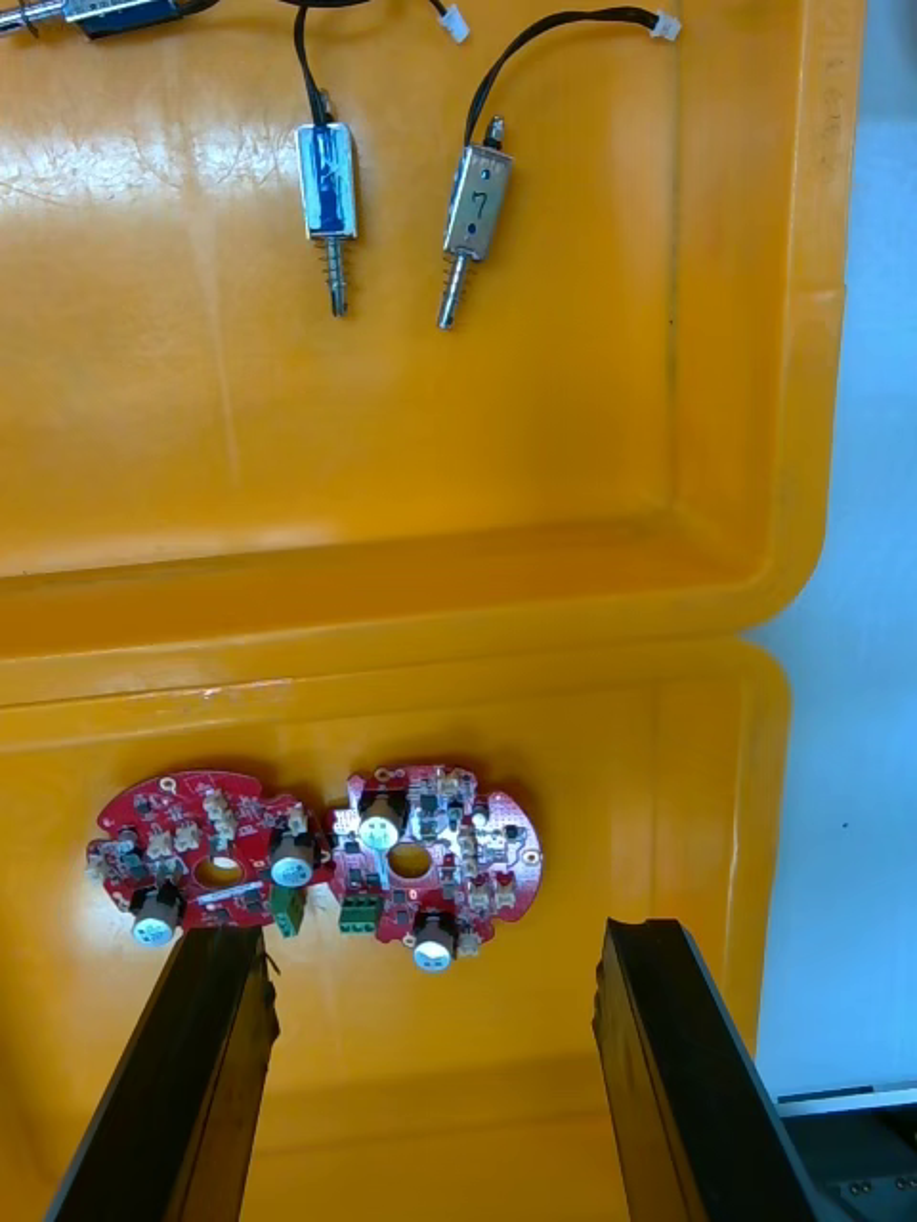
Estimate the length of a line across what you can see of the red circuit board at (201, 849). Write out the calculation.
True span ≈ 9.3 cm
Edge pixels: (86, 855), (327, 843)
Span in pixels = √((327 - 86)² + (855 - 843)²) = 241 px
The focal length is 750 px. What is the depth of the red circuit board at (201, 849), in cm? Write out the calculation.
Distance from the camera = focal length · true span / span in pixels = 750 · 9.3 / 241 = 28.9 cm
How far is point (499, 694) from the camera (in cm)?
22.2
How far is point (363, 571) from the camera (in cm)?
24.7
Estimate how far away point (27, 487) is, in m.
0.256
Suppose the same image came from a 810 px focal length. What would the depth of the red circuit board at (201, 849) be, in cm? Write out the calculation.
Distance from the camera = focal length · true span / span in pixels = 810 · 9.3 / 241 = 31.3 cm
